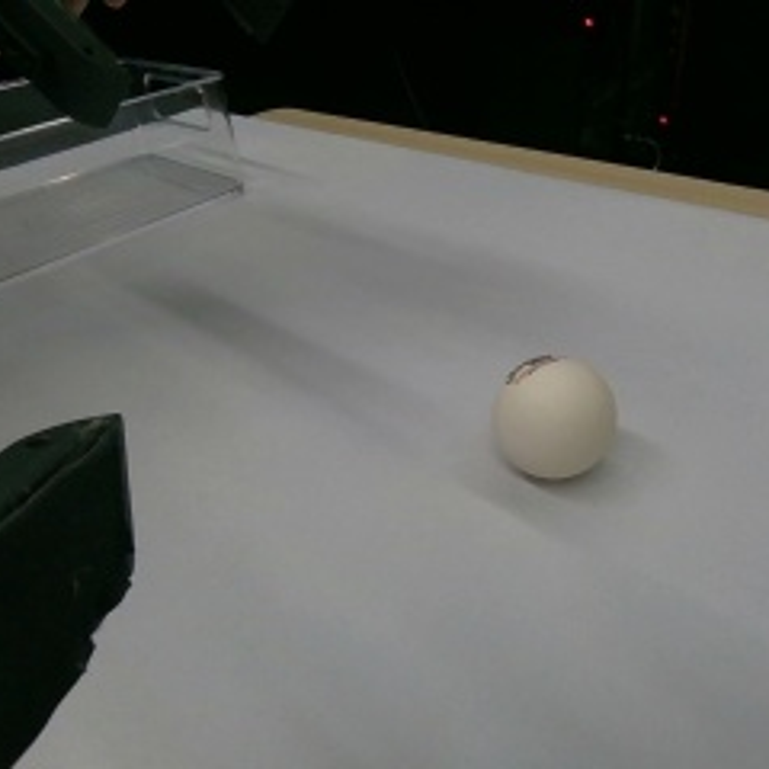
### In the real world, how wide is the white table tennis ball? A rough figure will do. Tell me briefly.
Around 4 cm across.

